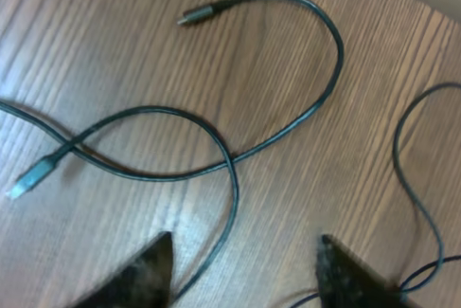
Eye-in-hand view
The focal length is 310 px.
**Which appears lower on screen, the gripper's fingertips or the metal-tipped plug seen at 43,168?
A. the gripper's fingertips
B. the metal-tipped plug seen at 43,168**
A

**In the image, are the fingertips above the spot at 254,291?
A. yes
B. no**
A

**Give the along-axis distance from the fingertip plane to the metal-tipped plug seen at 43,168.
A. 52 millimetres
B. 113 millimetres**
B

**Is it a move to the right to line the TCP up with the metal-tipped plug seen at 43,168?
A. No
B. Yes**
A

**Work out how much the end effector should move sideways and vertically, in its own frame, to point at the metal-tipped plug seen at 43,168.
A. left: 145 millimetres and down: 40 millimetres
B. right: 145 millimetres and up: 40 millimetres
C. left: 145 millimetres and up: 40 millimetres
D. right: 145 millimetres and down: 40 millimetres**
A

